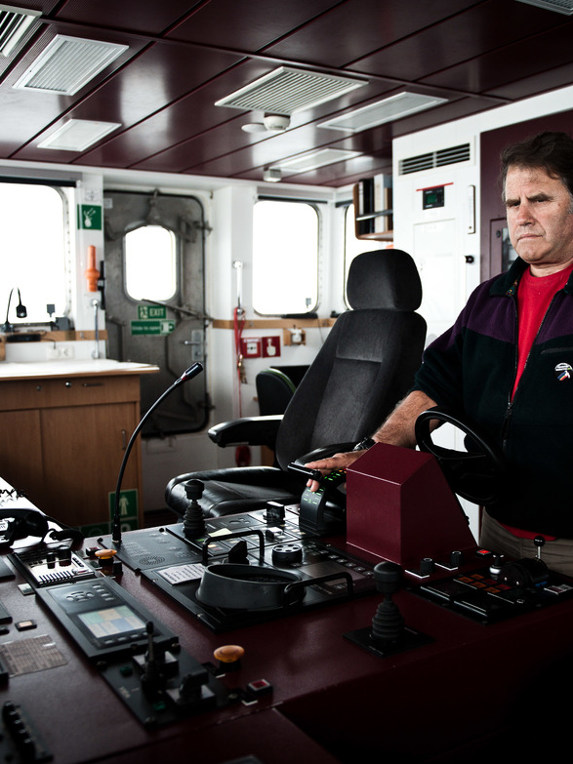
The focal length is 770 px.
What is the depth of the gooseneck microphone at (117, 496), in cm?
153.9
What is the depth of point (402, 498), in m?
1.434
